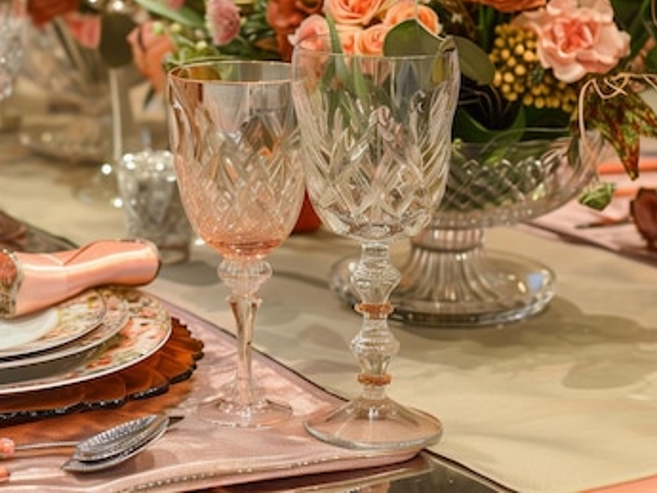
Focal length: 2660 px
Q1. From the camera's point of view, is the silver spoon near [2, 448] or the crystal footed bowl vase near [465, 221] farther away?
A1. crystal footed bowl vase

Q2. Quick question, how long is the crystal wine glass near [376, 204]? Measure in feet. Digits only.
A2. 0.7

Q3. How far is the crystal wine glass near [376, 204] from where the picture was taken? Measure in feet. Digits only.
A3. 4.9

